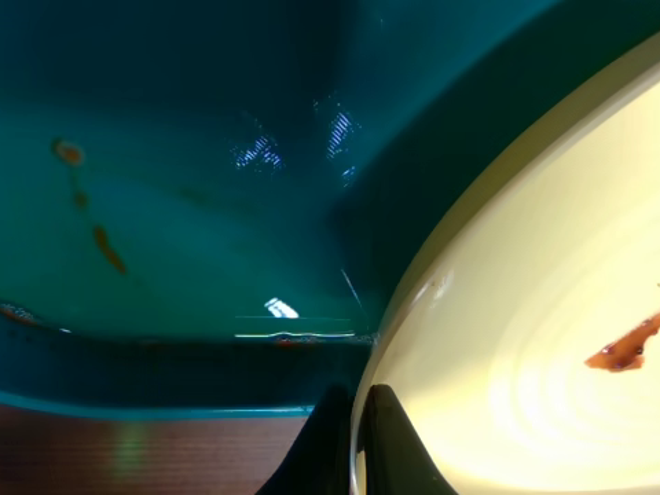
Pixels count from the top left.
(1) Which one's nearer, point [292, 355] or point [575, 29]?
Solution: Point [575, 29].
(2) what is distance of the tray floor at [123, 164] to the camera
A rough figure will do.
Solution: Around 0.08 m.
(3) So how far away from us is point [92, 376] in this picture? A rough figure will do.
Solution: Around 0.11 m.
